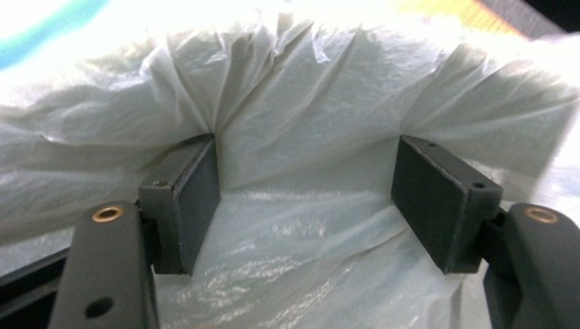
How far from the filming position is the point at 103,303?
5.0cm

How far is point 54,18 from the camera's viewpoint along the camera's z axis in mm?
277

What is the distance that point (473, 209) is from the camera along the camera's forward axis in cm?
7.6

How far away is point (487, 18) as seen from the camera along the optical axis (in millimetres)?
343

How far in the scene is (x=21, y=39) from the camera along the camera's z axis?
267mm
